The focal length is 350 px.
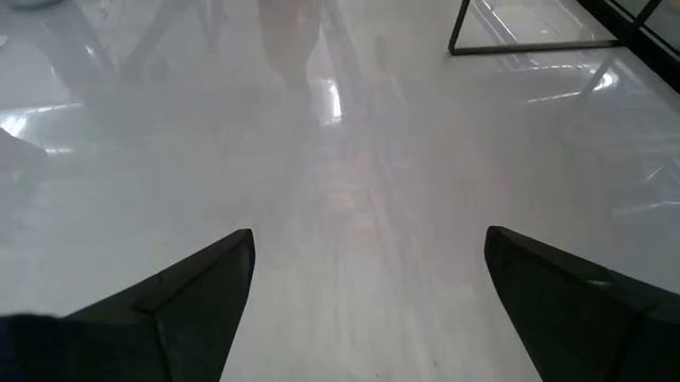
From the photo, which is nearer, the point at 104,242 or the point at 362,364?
the point at 362,364

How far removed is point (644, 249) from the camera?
0.757 feet

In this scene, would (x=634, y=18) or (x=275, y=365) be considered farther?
(x=634, y=18)

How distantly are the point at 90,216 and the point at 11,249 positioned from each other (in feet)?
0.153

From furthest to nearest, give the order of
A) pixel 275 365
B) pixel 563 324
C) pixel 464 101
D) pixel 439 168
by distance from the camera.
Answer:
pixel 464 101 → pixel 439 168 → pixel 275 365 → pixel 563 324

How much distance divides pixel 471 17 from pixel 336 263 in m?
0.348

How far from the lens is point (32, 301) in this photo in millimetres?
198

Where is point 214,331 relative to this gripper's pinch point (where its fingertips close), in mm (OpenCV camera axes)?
(-39, 14, -31)

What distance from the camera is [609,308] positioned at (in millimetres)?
64

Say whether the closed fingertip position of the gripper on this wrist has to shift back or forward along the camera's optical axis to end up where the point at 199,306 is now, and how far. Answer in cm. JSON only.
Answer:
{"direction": "back", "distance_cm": 3.8}

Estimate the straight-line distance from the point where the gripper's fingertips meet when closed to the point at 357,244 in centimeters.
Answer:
11.9

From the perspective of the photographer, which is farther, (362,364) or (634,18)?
(634,18)

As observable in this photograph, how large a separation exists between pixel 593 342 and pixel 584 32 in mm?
446

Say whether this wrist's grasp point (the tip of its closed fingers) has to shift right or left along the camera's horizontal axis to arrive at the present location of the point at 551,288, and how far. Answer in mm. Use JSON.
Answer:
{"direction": "right", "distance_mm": 38}

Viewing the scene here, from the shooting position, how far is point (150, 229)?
0.748 feet

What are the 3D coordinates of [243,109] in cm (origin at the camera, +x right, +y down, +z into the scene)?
(-8.4, -7.1, 29.9)

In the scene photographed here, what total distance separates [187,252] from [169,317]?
173mm

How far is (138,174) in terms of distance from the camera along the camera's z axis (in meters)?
0.255

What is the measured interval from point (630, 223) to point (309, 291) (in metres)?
0.233

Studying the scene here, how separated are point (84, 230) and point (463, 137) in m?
0.290

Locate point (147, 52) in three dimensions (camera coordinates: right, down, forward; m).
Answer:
(-0.197, -0.142, 0.347)

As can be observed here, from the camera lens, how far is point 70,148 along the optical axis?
268 millimetres

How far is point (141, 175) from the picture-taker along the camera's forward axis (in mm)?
254

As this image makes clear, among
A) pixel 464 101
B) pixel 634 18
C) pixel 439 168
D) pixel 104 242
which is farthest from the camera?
pixel 634 18

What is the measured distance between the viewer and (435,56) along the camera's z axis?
13.90 inches

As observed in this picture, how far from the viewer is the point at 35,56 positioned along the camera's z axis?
1.106 ft

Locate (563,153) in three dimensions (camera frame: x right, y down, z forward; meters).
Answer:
(0.185, -0.031, 0.279)
